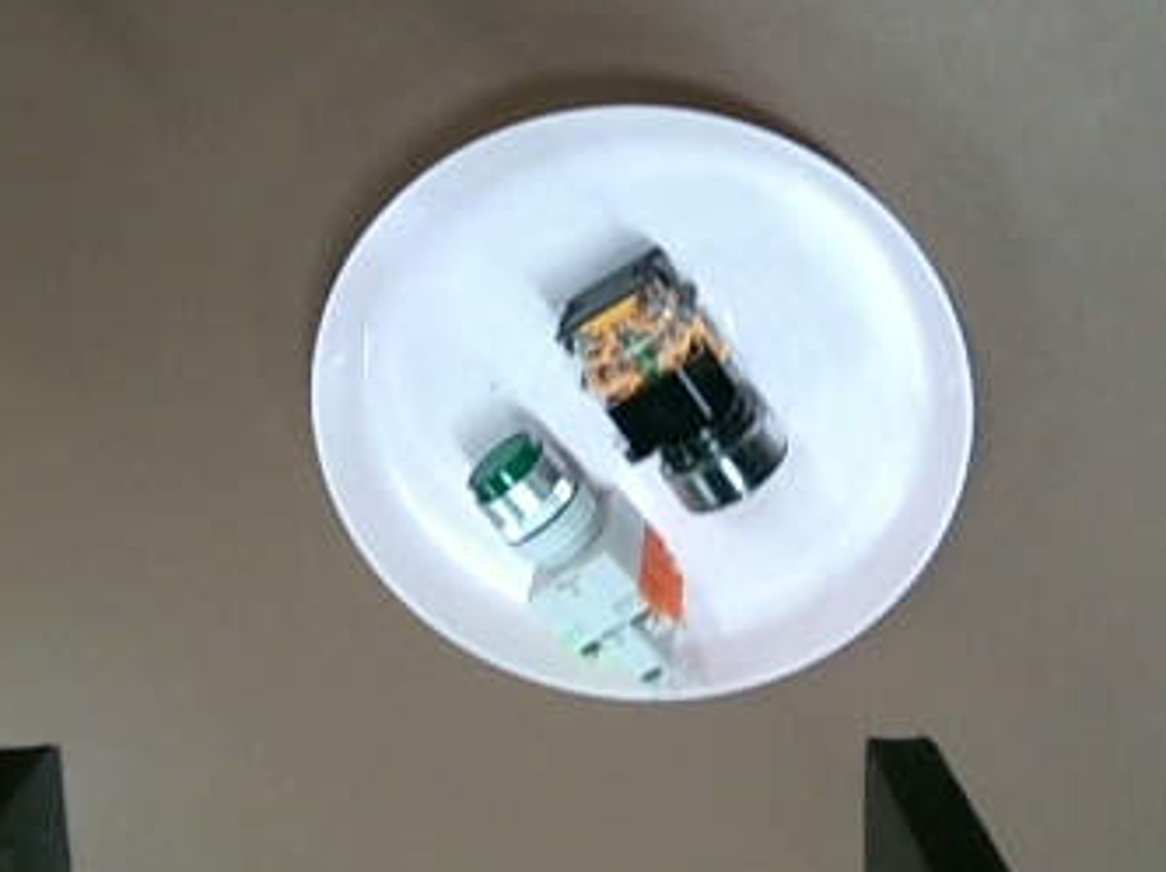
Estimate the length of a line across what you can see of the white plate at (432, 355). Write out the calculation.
Real size ≈ 18.5 cm
Opposite edges: (313, 402), (971, 402)
Apparent size = 971 − 313 = 658 px
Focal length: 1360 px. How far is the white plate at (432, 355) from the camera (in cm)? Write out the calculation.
Distance from the camera = focal length × real size ÷ apparent size = 1360 × 18.5 ÷ 658 = 38.2 cm
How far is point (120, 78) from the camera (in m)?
0.377
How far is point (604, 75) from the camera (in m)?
0.362
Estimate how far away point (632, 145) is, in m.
0.361
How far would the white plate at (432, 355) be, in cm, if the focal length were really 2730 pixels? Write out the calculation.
Distance from the camera = focal length × real size ÷ apparent size = 2730 × 18.5 ÷ 658 = 76.8 cm
